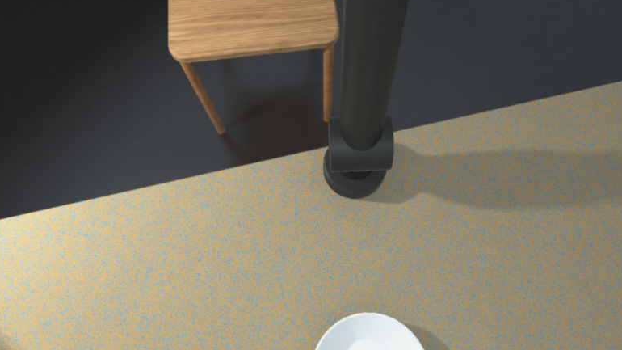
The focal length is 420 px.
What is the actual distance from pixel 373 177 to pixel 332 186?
0.067 m

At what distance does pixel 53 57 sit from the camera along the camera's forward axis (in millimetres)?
1618

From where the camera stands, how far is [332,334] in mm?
595

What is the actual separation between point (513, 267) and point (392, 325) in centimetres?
21.2

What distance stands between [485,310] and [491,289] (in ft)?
0.109

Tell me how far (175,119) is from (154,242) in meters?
0.933

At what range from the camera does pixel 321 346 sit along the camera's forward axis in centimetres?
58.8

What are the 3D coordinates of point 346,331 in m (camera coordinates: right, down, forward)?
(0.052, 0.225, 0.601)

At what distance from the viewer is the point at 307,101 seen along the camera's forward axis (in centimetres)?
152.5

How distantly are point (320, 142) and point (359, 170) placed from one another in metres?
0.887

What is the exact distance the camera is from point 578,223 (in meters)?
0.659

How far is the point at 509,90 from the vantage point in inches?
59.73

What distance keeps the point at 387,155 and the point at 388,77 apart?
140mm

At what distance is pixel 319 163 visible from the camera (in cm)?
70.5

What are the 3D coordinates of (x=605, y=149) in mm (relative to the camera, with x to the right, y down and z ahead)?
(495, -42, 699)

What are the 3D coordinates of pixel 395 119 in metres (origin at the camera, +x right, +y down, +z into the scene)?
(0.302, -0.199, 1.492)

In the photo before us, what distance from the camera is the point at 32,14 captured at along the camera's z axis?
169.0 cm

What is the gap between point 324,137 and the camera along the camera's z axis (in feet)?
4.839
